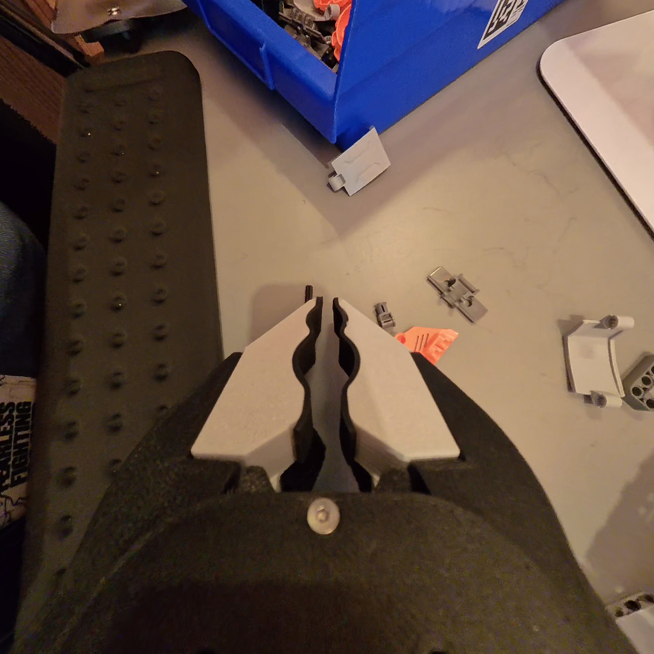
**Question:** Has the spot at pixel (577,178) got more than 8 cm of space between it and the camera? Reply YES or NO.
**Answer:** YES

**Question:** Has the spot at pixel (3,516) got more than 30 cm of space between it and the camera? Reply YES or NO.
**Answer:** NO

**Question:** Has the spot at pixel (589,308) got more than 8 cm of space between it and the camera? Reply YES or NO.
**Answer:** YES

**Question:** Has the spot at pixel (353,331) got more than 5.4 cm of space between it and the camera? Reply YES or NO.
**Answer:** YES

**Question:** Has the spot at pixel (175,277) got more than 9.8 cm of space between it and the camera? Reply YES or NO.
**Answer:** YES

